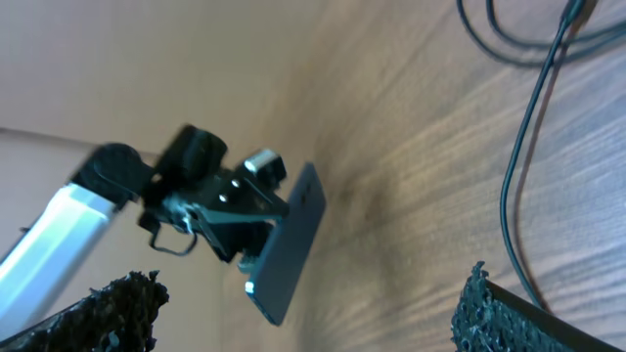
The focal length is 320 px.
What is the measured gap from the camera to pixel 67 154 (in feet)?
3.146

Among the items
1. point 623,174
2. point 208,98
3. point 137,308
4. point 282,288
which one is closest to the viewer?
point 137,308

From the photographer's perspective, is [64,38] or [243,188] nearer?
[243,188]

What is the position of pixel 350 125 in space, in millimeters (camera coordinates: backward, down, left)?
(-486, -75, -62)

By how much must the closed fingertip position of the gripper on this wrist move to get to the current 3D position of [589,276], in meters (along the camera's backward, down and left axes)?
(-0.122, 0.035, -0.193)

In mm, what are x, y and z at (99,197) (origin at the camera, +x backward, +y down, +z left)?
(-338, 24, 227)

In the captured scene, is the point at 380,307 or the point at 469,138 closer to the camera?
the point at 469,138

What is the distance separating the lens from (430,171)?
1.129ft

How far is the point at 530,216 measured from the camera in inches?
9.97

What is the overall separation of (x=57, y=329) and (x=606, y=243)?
291 mm

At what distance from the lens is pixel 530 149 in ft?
0.852

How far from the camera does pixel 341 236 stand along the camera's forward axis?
47.1cm

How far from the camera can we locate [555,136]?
245 mm

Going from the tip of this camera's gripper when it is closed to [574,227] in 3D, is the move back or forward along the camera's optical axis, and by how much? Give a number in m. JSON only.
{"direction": "forward", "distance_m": 0.132}

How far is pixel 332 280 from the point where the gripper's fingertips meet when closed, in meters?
0.403

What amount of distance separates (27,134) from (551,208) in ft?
4.056

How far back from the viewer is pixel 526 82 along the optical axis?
0.881 ft

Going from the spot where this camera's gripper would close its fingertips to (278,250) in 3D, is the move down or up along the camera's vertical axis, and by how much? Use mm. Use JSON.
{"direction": "down", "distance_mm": 36}

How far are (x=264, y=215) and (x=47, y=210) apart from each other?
0.753 ft

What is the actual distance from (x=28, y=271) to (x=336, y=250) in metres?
0.357

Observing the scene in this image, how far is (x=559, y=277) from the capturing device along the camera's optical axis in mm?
231

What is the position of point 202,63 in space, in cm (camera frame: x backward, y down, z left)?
(-72.9, -25.8, 24.7)

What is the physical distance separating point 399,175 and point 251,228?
0.624ft

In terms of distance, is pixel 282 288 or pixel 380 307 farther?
pixel 380 307

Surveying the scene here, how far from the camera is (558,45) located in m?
0.248

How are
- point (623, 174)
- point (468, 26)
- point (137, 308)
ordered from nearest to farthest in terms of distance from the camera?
point (137, 308), point (623, 174), point (468, 26)

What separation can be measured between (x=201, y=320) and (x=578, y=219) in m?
0.978
